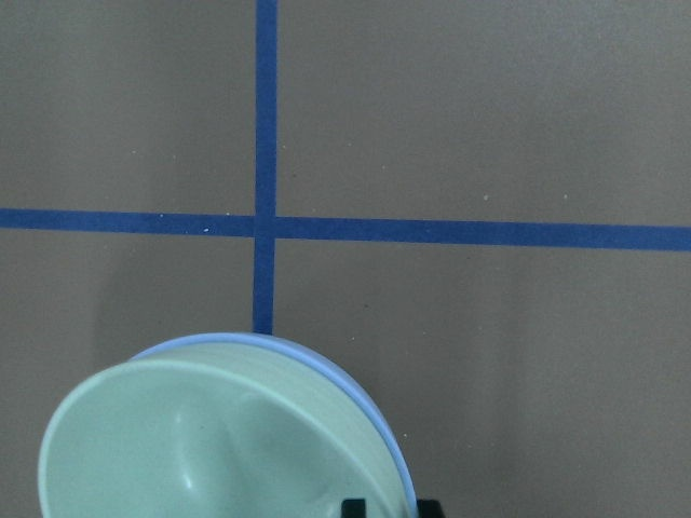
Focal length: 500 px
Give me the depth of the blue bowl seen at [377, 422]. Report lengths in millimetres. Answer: Around 200 mm.
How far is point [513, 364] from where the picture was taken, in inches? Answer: Maybe 8.5 in.
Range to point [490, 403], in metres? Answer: Its depth is about 0.219 m.
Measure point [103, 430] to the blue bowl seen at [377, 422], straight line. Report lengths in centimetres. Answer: About 10.6 cm apart.
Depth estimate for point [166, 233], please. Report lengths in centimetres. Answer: That's 23.9 cm.
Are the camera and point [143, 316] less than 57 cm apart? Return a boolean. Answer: True
